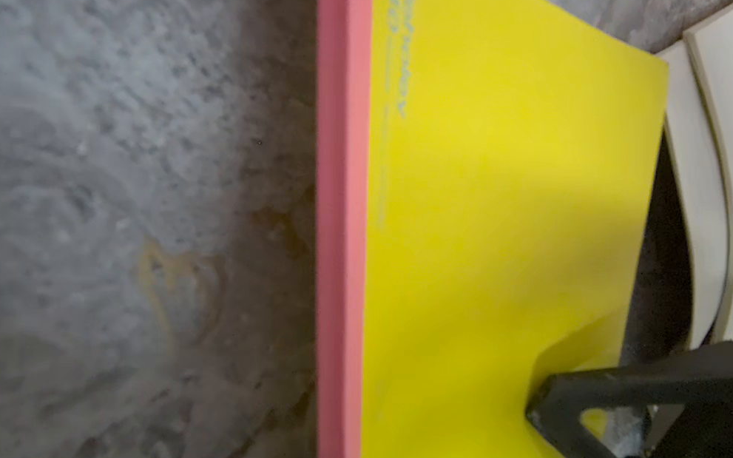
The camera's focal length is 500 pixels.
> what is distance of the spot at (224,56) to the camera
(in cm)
7.3
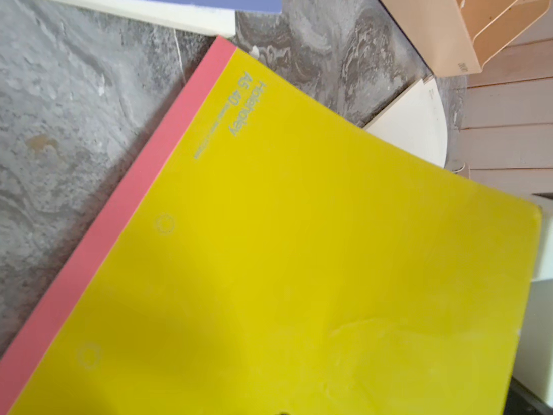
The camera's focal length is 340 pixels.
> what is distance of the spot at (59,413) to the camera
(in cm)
8.7
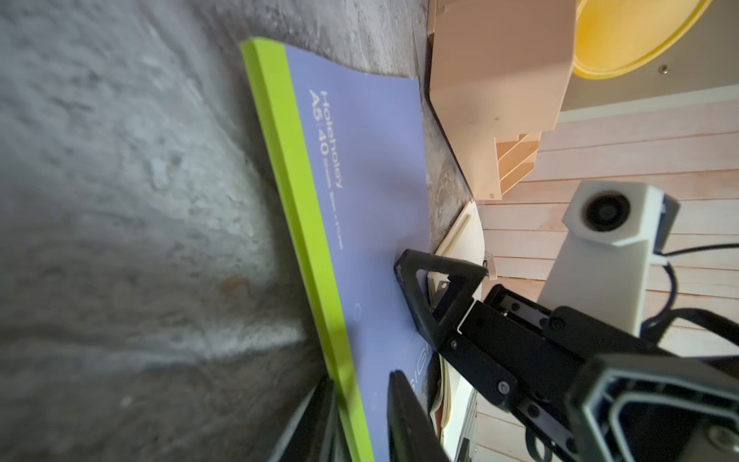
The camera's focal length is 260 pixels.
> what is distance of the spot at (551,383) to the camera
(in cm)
13.5
